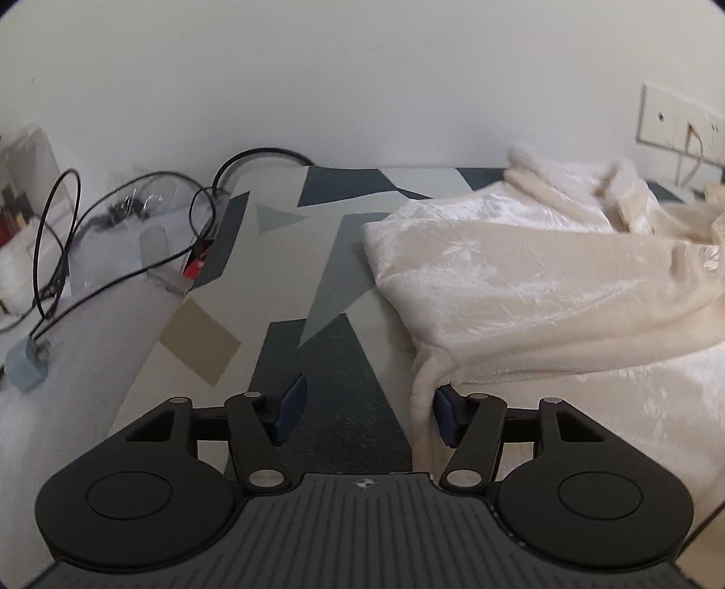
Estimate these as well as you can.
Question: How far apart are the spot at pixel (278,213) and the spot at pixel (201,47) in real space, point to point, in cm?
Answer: Approximately 24.2 cm.

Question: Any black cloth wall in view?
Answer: No.

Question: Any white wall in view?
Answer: Yes.

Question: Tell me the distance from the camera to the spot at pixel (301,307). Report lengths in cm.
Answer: Approximately 24.0 cm.

